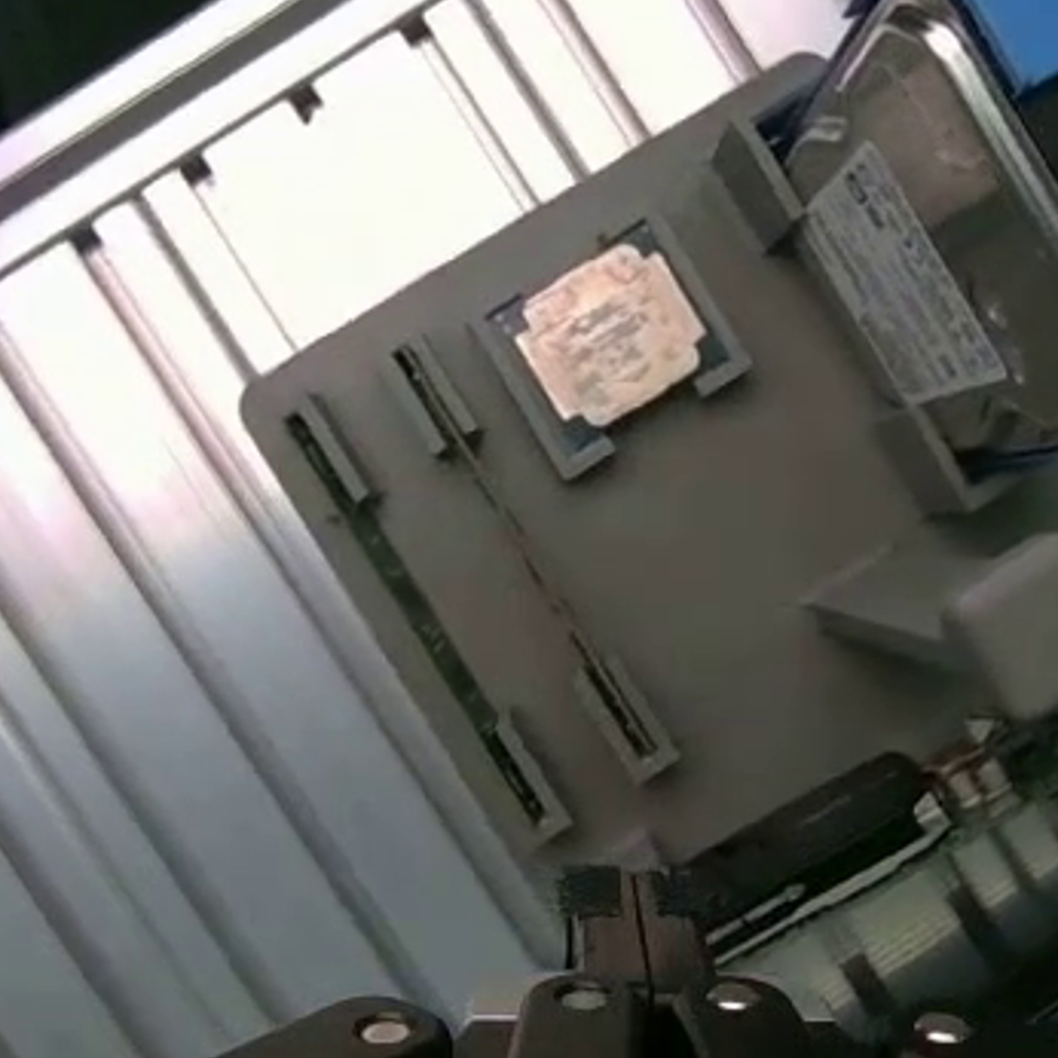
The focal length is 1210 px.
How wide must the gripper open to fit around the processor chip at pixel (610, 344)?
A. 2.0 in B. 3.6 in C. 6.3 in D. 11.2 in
A
